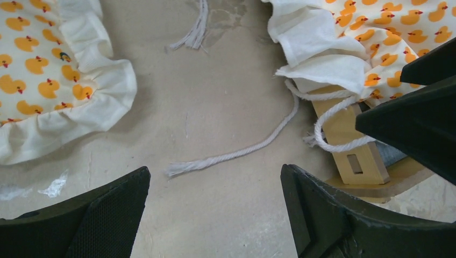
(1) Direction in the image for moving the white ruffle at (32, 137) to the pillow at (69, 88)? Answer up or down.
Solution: up
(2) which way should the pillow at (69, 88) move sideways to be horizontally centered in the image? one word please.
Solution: right
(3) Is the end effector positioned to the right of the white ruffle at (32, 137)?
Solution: yes
